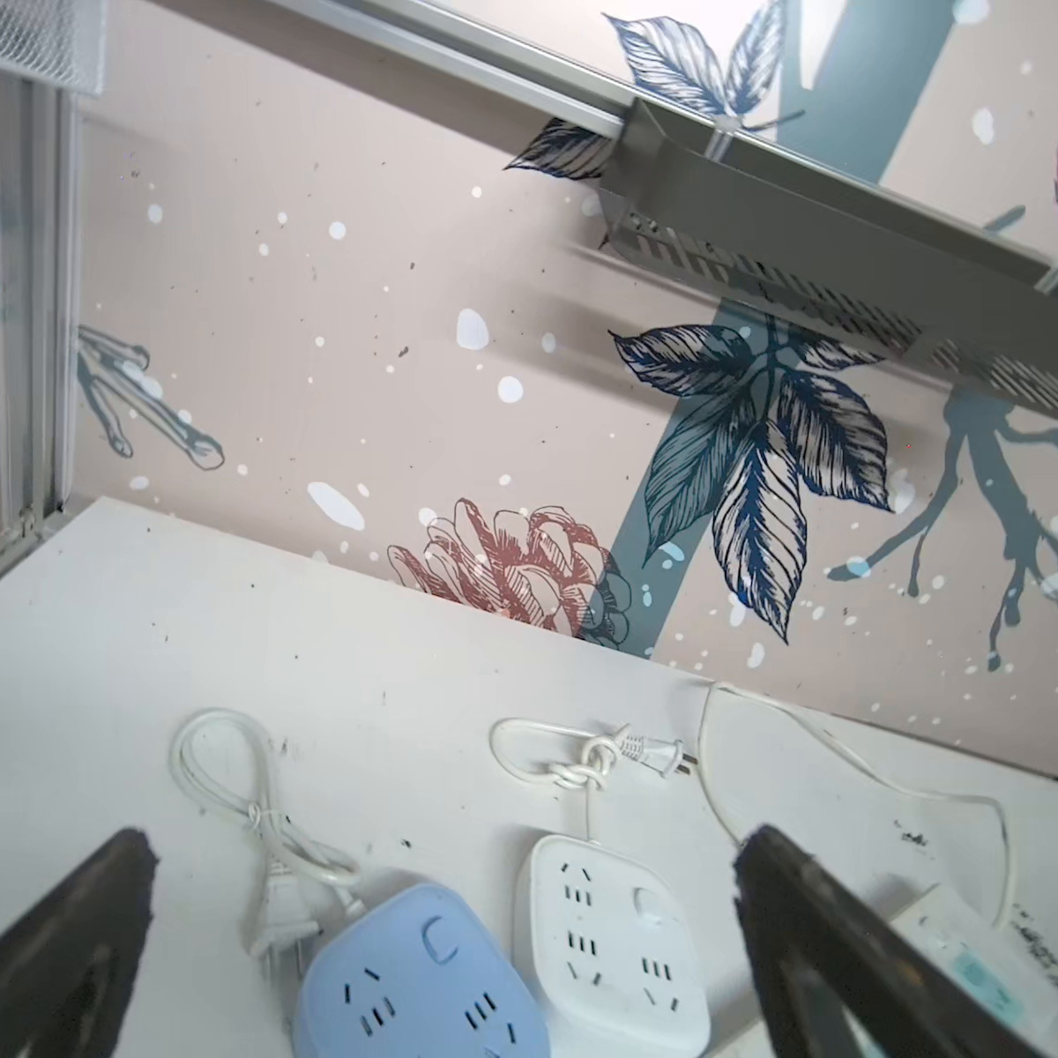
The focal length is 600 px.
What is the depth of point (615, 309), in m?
0.517
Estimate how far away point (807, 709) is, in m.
0.633
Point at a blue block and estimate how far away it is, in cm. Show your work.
Position in the image: (420, 979)
Edge pixels: (306, 970), (515, 970)
Size in pixels = 515 - 306 = 209 px
Physical size: about 10.1 cm
Depth = focal length * physical size / size in pixels = 600 * 10.1 / 209 = 29.0 cm
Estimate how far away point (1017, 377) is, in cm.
37.5
